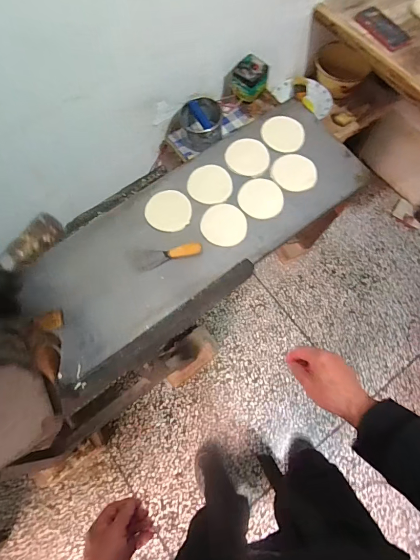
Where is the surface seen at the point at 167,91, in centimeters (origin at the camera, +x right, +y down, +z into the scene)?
(-13.6, -60.5, 114.0)

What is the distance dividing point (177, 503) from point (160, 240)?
94.9 cm

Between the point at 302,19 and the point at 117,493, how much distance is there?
1.690 metres

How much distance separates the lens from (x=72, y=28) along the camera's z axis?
90.0cm

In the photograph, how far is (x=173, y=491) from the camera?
1210 millimetres

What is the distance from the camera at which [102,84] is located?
1019 mm

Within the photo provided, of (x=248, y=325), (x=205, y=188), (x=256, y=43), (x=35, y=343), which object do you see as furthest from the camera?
(x=248, y=325)

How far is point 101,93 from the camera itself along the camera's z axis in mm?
1029

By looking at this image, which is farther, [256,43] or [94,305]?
[256,43]

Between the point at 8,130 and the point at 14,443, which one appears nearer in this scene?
the point at 14,443

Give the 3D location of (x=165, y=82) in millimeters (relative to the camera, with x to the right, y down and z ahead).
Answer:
(-140, -625, 1124)

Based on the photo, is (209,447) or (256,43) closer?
(256,43)

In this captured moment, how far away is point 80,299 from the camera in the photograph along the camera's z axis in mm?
821

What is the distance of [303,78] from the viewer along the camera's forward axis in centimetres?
123.5

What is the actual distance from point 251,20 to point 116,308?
97.7cm

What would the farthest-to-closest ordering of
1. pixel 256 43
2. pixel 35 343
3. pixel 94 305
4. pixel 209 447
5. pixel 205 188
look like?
pixel 209 447, pixel 256 43, pixel 205 188, pixel 94 305, pixel 35 343

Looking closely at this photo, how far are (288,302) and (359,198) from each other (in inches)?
24.43

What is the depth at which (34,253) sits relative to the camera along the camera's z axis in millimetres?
377

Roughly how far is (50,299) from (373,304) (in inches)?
49.81

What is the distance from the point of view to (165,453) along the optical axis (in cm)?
126.0

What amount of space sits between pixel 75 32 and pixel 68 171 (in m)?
0.343

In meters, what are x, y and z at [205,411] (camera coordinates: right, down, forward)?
(-0.019, 0.507, 1.309)

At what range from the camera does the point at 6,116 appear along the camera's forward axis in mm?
836
